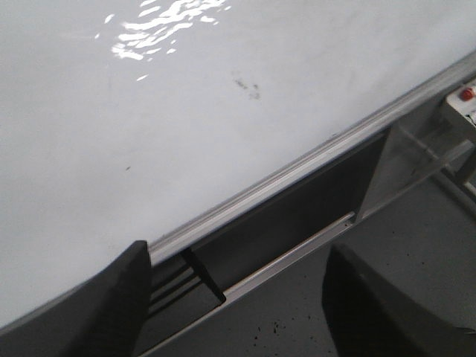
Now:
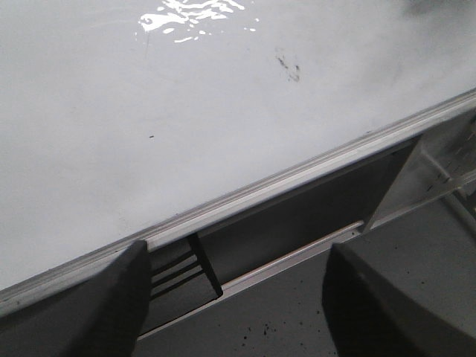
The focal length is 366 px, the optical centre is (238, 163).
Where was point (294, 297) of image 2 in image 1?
[300, 293]
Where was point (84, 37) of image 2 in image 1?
[50, 87]
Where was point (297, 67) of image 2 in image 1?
[255, 86]
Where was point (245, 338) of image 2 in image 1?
[255, 338]
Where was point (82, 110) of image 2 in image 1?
[57, 153]
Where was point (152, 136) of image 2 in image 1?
[128, 167]
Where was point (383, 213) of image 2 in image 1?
[371, 202]
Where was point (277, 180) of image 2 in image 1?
[253, 191]
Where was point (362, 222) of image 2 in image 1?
[353, 213]
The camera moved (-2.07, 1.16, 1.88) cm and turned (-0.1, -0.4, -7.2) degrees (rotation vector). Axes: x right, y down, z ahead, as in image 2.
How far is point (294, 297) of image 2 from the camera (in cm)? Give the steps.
In image 1: (300, 293)
Lens distortion: small
With the camera's turn undone = (300, 293) rotated by (0.1, 0.4, 7.2) degrees = (286, 299)
Disparity in x = 286 − 294 = -8 px, too small to triangulate
Estimated depth ≈ 105.9 cm
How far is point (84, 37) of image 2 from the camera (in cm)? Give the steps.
In image 1: (50, 87)
Lens distortion: small
With the camera's turn undone = (50, 87) rotated by (0.1, 0.4, 7.2) degrees = (64, 64)
Disparity in y = 64 − 37 = 27 px
Pixels from centre = 64 − 163 = -99 px
Depth = (focal length × move down − pixels from centre × move ahead) ÷ disparity = (366 × 1.16 − (-99) × 1.88) ÷ 27 = (424.56 − (-186.12)) ÷ 27 = 610.68 ÷ 27 = 22.6 cm
